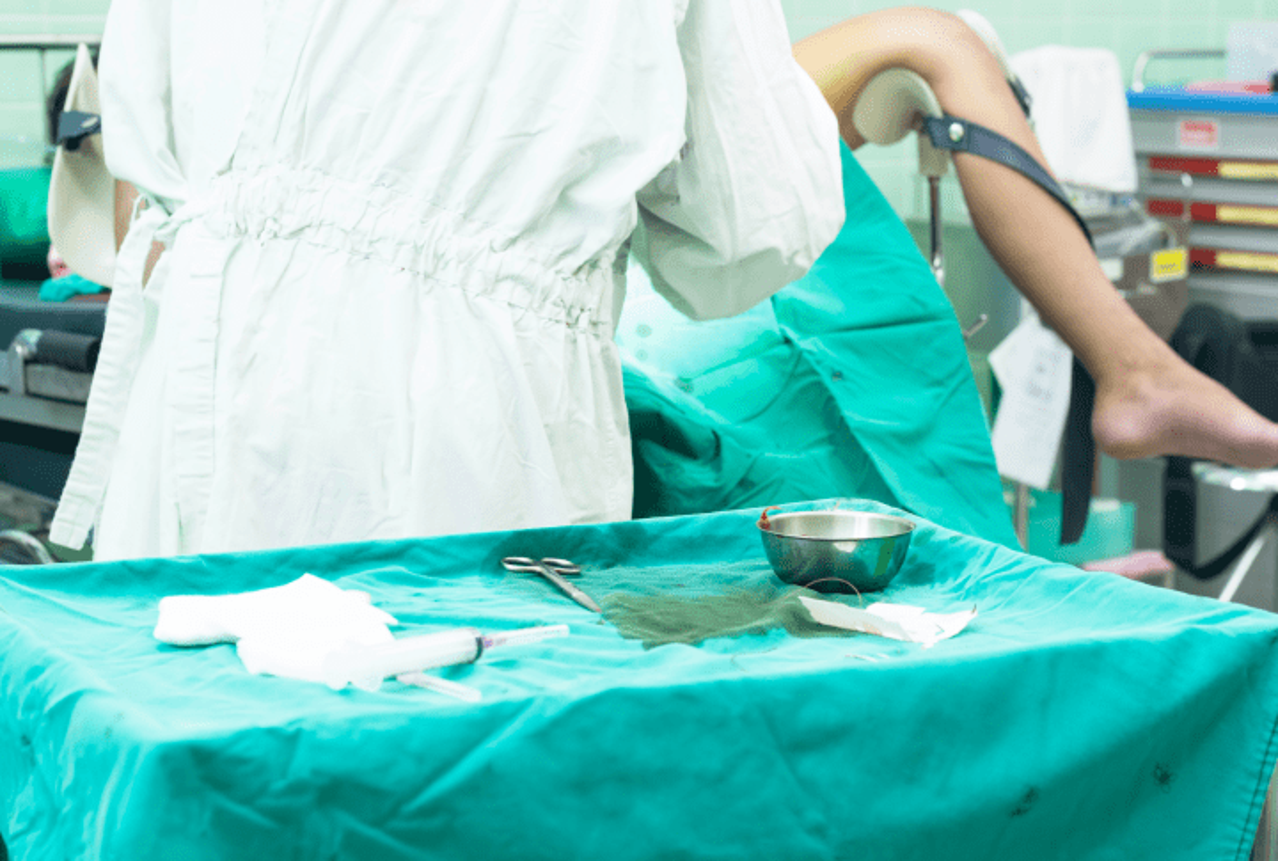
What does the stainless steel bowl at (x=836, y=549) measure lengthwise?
0.4 feet
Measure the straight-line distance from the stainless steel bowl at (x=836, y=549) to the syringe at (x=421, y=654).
1.2 feet
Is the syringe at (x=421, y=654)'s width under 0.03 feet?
no
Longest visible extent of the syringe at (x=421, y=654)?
0.5 feet
